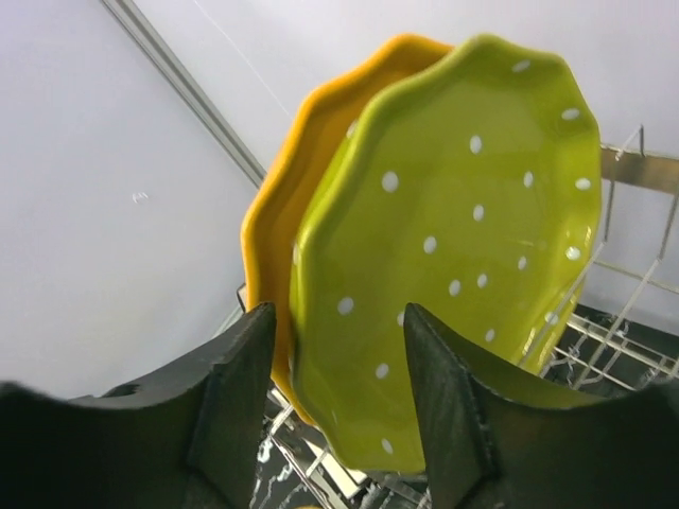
Operator: How much farther than the surface at (305, 148) is the surface at (61, 98) from the camera?
Robot: 44.6 centimeters
Operator: Check: the surface at (395, 217) nearer than 40 centimeters to camera?
Robot: yes
Operator: quick check: the surface at (91, 212) or the surface at (544, 121) closer to cam?
Robot: the surface at (544, 121)
Operator: depth of the surface at (533, 161)
Robot: 20.3 centimeters
